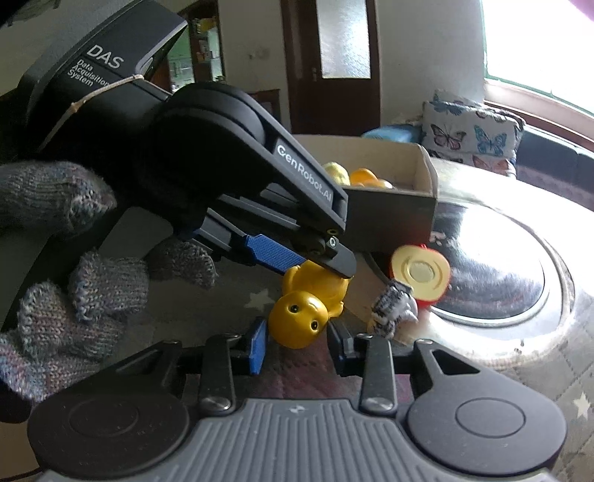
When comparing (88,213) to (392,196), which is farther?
(392,196)

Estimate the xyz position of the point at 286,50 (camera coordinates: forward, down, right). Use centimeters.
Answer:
(193.1, -182.3, -9.4)

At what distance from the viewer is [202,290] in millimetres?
246

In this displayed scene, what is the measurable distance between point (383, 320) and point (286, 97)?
2540mm

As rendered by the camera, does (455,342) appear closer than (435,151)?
Yes

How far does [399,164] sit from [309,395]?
34.7 cm

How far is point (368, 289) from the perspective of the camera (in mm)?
235

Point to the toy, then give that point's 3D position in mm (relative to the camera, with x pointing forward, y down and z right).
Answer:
(299, 319), at (159, 36, 1)

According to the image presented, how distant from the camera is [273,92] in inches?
85.84

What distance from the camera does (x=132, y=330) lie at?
20.9 cm

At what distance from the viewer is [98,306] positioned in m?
0.075

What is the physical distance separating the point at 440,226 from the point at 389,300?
19.6 centimetres

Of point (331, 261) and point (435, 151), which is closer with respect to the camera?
point (331, 261)

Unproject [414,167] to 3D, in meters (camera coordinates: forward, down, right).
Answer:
(0.369, -0.134, 0.173)

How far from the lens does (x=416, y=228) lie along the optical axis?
9.30 inches

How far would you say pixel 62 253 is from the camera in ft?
0.232

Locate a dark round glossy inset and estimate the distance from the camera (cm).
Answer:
[494, 271], 23.9 cm

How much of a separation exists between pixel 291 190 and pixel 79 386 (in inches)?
3.60

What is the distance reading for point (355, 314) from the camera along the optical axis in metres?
0.211
